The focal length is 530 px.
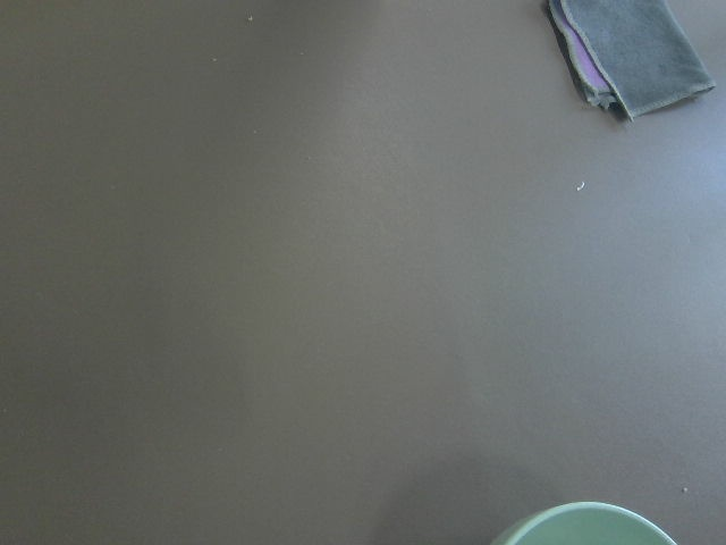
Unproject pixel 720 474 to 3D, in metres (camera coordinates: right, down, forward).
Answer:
(0.230, 0.128, 0.338)

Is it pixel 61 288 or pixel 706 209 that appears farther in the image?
pixel 706 209

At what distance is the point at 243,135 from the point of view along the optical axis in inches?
13.20

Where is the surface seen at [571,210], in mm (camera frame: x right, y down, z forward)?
(150, -47, 380)

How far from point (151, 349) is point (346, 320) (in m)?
0.108

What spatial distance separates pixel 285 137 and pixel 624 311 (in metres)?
0.257

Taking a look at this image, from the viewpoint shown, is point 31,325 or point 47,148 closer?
point 31,325

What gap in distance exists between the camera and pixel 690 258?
1.290ft

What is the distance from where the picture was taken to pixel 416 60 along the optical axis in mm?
392

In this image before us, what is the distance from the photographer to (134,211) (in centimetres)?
30.2

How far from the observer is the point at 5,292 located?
271 millimetres

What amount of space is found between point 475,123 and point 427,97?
40 mm

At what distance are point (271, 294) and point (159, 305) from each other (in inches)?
2.40

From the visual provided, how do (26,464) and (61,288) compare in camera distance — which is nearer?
(26,464)

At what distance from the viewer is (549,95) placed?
41.4 cm

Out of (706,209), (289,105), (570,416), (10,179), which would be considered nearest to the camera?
(10,179)

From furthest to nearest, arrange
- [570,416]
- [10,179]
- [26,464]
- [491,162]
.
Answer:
1. [491,162]
2. [570,416]
3. [10,179]
4. [26,464]

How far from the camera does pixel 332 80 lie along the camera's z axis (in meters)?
0.367

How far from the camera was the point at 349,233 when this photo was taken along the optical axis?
1.086 ft

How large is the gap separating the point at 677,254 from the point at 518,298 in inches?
5.61

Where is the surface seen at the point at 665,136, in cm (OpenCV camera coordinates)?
(24.7, -11.3, 43.0)

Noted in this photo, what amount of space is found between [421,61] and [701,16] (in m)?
0.310

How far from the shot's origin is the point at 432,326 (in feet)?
1.062
